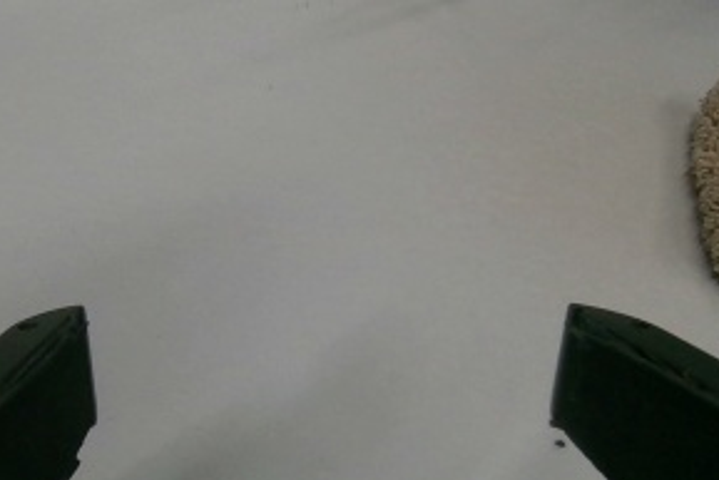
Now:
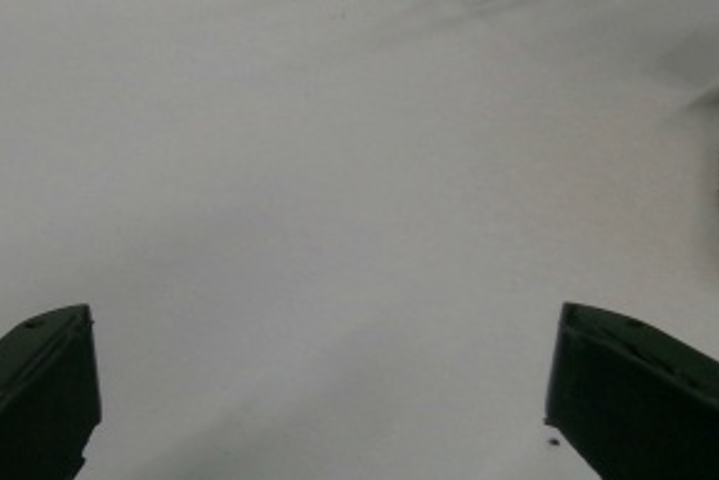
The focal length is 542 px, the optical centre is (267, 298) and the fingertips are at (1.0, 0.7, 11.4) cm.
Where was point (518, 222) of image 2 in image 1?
[488, 213]
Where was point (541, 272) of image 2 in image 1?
[511, 263]
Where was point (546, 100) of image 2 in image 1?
[513, 87]
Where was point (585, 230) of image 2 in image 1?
[554, 218]
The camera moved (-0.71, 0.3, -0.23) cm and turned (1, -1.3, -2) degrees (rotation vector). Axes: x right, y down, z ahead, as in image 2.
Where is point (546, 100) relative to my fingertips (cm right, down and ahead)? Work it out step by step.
Match in image 1: (513, 87)
Lens distortion: small
Without the rotation = (513, 87) rotated by (-1, 1.3, 2) degrees = (533, 105)
Parallax in x = 533 - 546 = -13 px
Pixels from centre = 533 - 267 = 266 px
Depth = (focal length · move right - pixels from centre · move ahead) / parallax = (542 · (-0.71) - 266 · (-0.23)) / (-13) = (-384.82 - (-61.18)) / (-13) = -323.64 / (-13) = 24.9 cm
Right of the camera = (x - centre x) · depth / focal length = (546 - 267) · 24.9 / 542 = 12.8 cm
Down from the camera = (y - centre y) · depth / focal length = (100 - 298) · 24.9 / 542 = -9.1 cm
Offset = (right, down, depth) - fingertips = (12.8, -9.1, 24.9) - (1.0, 0.7, 11.4) = (11.8, -9.8, 13.5) cm
Between the fingers? no
